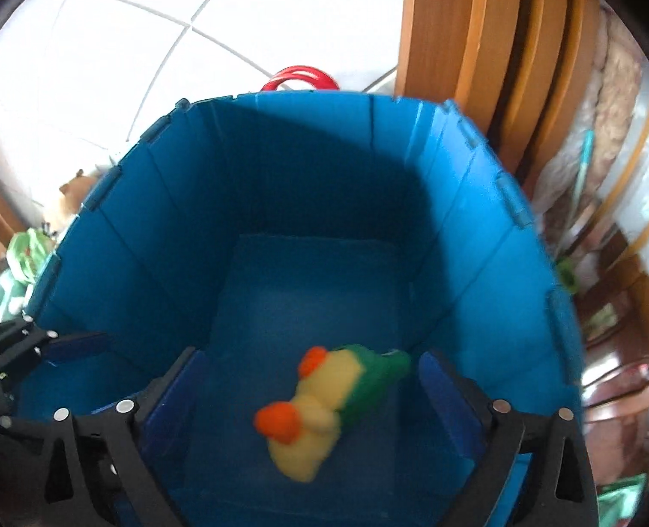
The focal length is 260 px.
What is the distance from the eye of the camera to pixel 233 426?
1.070 ft

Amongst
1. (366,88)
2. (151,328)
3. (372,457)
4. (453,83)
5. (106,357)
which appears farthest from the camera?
(366,88)

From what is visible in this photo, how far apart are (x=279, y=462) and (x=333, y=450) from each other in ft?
0.426

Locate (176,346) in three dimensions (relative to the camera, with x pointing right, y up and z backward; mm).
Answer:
(-204, -114, -311)

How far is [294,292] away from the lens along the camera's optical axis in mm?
462

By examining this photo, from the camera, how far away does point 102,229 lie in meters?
0.188

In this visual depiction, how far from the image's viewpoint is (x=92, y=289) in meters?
0.175

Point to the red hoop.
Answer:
(302, 77)

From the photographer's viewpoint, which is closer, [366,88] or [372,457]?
[372,457]

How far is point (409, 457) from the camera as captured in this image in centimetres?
26.3

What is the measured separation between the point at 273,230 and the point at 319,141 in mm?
219

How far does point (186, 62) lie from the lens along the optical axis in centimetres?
40.3

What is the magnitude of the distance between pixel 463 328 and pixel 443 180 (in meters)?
0.186

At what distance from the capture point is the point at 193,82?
0.448 meters

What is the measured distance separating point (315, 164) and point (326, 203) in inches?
3.21

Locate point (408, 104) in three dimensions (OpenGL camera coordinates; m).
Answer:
(0.121, 0.226, -0.313)

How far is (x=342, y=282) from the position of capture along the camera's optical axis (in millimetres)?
475

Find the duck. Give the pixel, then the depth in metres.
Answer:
(319,405), 0.235 metres

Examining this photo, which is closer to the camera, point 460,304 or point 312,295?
point 460,304
